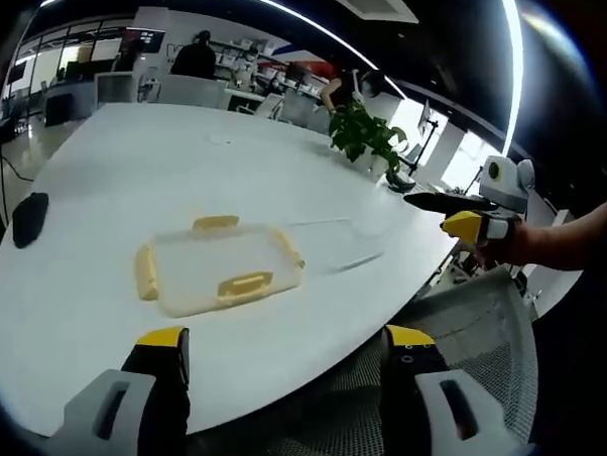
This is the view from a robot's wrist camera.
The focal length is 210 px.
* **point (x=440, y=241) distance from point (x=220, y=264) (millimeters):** 727
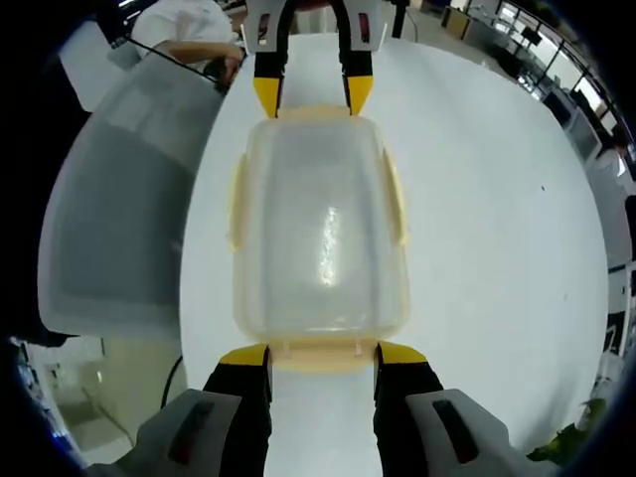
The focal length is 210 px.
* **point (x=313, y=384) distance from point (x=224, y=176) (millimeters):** 259
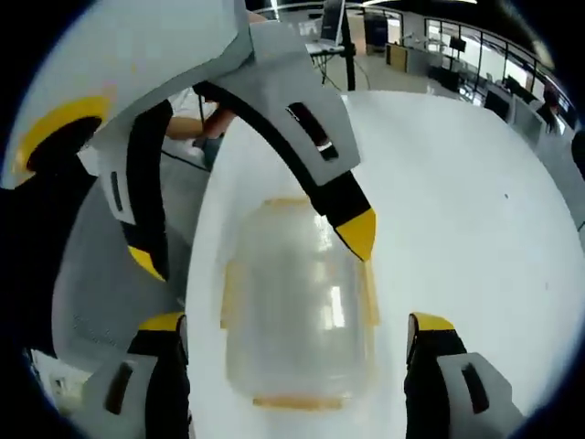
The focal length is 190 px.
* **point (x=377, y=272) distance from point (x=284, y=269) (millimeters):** 108
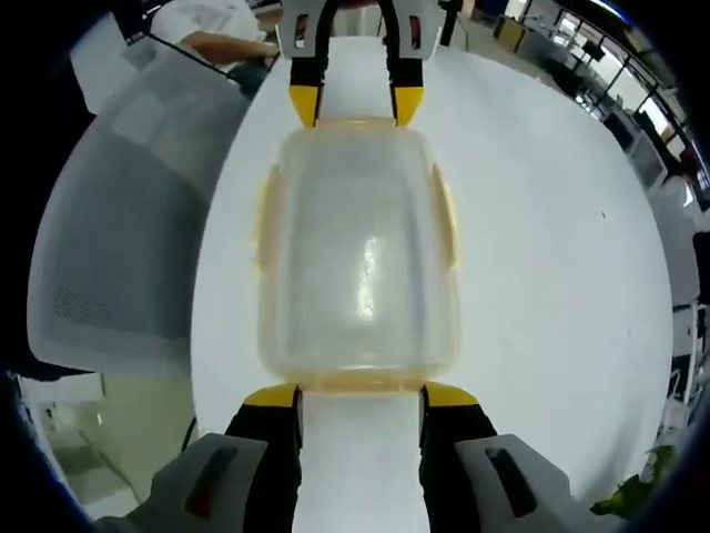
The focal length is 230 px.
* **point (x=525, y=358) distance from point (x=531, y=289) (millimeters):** 72
